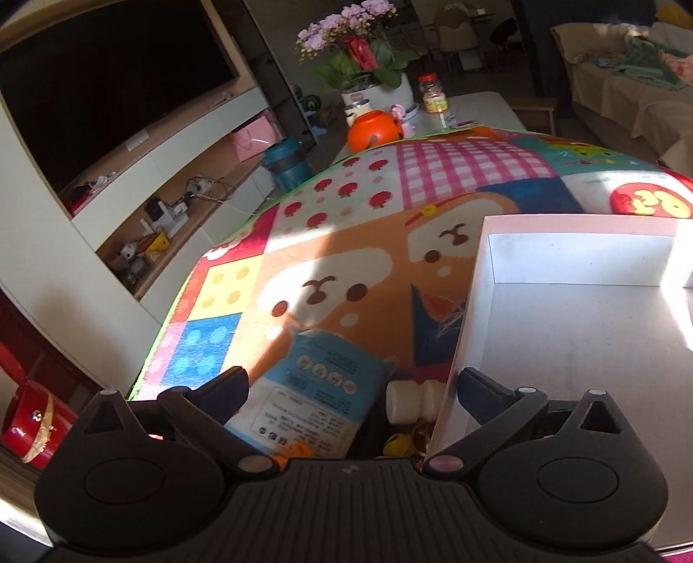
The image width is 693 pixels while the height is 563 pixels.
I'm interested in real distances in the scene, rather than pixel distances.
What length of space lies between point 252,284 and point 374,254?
0.16 m

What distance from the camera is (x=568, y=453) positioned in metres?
0.05

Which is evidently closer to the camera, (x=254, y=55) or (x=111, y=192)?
(x=111, y=192)

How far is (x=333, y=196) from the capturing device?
432 mm

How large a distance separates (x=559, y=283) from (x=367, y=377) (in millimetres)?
147

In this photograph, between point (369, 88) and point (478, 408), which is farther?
point (369, 88)

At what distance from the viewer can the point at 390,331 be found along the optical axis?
25.5 centimetres

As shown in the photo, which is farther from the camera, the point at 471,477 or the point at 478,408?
the point at 478,408

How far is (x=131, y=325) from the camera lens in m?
1.26

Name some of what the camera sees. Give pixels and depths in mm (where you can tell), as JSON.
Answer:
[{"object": "yellow trinket", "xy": [399, 444], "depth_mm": 178}, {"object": "blue packet", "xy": [312, 389], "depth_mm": 179}, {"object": "small white roll", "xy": [412, 402]}, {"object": "TV shelf", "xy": [173, 208], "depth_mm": 1726}, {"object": "orange pumpkin bucket", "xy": [375, 130], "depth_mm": 716}, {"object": "jar", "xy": [433, 95], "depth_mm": 940}]

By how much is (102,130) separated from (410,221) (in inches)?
67.65

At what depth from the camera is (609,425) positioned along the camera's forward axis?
61 mm

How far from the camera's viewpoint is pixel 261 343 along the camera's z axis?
30.8 centimetres

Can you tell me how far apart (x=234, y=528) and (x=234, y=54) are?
8.652 ft

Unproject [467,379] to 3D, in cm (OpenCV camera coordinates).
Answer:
(4.4, 3.2, 11.3)

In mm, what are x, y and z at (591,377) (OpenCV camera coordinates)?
(145, 51, 150)

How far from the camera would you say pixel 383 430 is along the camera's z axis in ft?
0.62

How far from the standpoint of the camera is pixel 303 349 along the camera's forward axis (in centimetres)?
19.2
